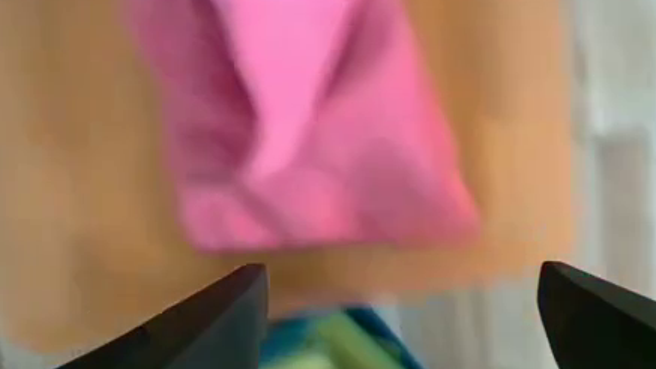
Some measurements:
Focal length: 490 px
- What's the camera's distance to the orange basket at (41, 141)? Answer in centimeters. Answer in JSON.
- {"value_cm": 26.6}
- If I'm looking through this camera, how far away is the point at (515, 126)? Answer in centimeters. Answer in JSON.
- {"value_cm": 28.3}
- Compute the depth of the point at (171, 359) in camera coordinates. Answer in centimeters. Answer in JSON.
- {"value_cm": 6.5}
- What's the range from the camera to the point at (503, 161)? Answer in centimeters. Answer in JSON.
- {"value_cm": 28.4}
